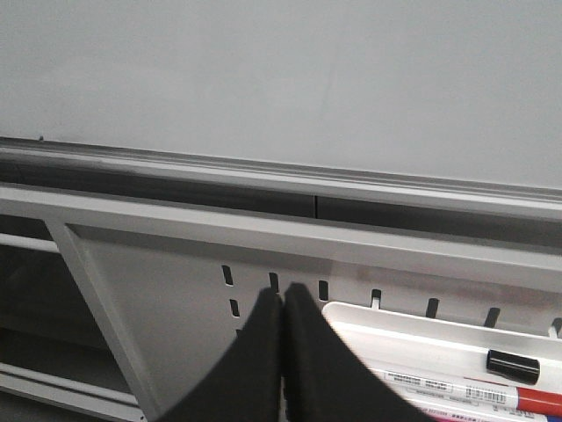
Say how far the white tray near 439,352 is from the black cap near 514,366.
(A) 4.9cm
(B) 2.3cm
A
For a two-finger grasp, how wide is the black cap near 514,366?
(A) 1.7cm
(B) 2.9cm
A
